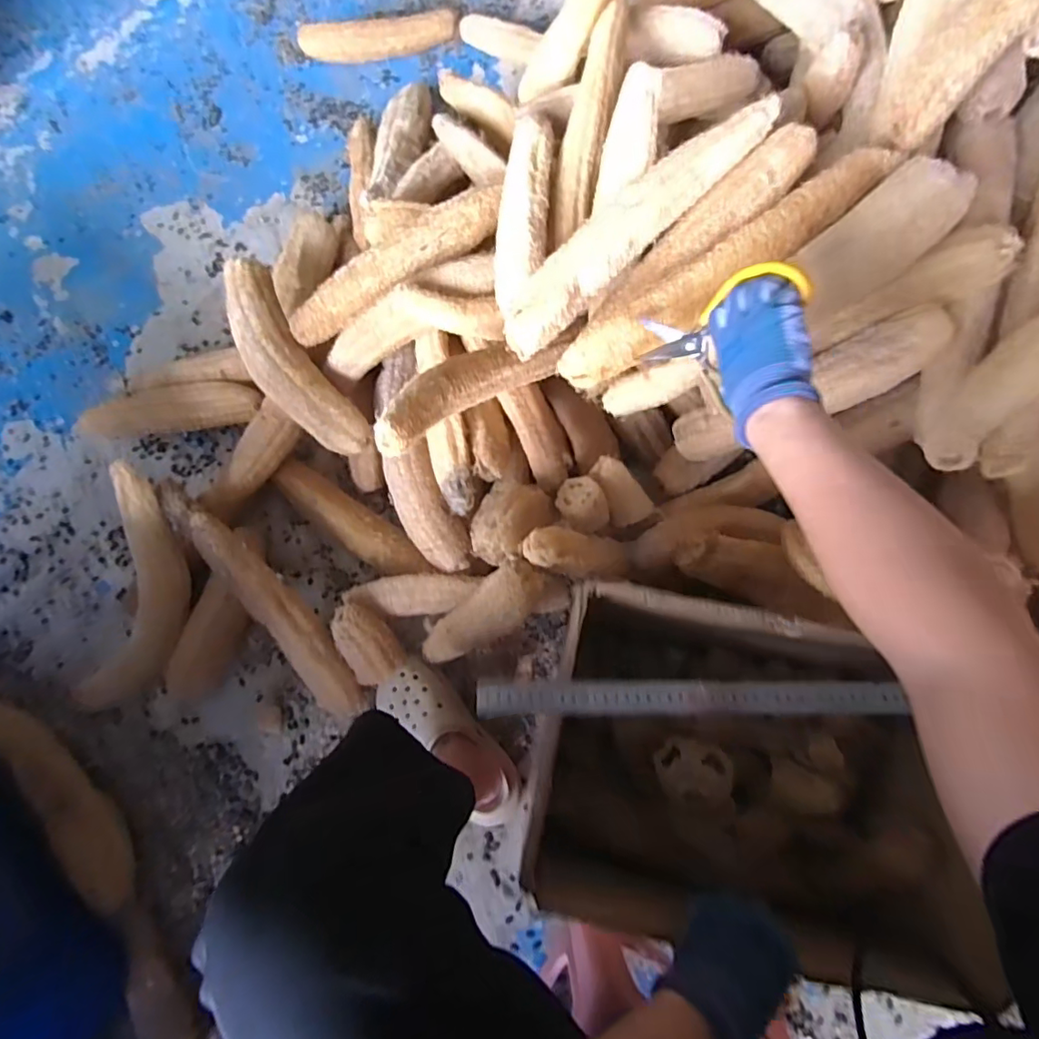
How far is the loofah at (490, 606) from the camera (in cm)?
71.8
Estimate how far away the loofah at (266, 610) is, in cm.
76.6
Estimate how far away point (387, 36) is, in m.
1.183
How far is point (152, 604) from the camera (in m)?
0.750
